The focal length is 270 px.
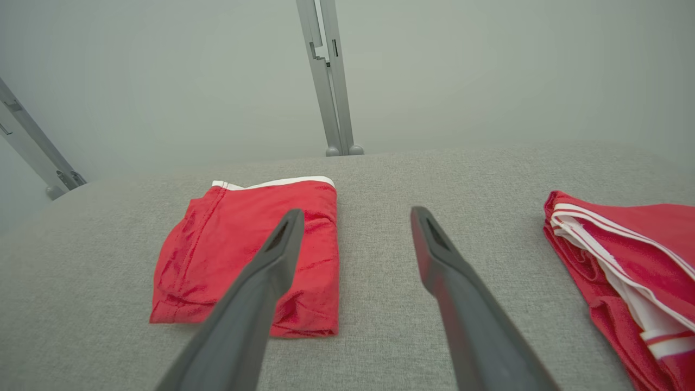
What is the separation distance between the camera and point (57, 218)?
0.43m

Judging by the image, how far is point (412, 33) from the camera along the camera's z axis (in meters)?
0.57

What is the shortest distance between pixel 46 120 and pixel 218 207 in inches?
42.19

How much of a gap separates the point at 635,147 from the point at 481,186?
0.27 metres

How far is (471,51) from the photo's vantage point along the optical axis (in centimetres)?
57.7

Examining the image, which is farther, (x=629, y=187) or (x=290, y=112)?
(x=290, y=112)

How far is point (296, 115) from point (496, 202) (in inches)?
22.31

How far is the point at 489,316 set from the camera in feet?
0.21

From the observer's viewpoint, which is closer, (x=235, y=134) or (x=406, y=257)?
(x=406, y=257)

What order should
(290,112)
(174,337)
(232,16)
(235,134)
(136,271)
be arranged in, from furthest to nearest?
(235,134) → (290,112) → (232,16) → (136,271) → (174,337)

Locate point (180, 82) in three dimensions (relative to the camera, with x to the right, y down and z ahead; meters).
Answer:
(-0.445, -0.297, 0.711)

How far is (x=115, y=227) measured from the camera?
36.5cm

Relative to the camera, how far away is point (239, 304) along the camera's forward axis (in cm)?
6.8

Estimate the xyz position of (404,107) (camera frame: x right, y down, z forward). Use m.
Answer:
(0.147, -0.216, 0.673)

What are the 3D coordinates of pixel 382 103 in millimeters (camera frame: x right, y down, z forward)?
(92, -226, 676)

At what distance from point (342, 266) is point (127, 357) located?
0.648 ft

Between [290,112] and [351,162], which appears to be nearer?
[351,162]

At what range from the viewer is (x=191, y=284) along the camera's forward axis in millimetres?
201

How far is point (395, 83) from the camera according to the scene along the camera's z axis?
64.2cm

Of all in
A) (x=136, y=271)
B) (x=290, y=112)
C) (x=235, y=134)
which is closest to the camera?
(x=136, y=271)

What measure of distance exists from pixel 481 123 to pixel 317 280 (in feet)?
2.07

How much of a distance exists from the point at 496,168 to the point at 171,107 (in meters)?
0.84

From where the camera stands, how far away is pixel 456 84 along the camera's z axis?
622 mm
